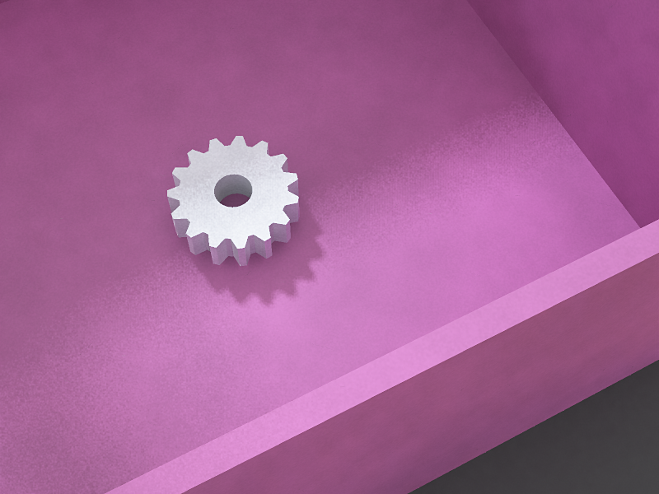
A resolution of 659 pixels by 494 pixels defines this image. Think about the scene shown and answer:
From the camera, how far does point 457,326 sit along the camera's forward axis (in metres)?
0.21

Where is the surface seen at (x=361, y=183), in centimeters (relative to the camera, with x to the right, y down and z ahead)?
(1.2, -2.4, 36.8)

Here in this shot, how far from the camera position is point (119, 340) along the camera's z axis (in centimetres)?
33.8

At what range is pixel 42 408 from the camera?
1.070 ft

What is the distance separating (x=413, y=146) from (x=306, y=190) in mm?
45

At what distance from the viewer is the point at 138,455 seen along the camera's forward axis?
0.32 m

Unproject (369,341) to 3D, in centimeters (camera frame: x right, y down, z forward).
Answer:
(1.4, 3.2, 33.8)

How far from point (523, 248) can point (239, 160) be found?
0.11 m

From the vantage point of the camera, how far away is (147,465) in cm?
31.8

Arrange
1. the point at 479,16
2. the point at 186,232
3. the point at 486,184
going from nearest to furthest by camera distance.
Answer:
the point at 186,232 < the point at 486,184 < the point at 479,16

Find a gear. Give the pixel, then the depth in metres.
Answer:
(236,222), 0.344 metres

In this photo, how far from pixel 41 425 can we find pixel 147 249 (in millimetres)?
72

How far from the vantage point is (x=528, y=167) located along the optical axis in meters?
0.37

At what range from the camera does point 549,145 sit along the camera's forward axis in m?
0.38

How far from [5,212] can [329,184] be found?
12.0 cm

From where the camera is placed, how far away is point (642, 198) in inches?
13.79

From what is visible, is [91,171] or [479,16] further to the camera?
[479,16]

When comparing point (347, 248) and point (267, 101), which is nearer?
point (347, 248)
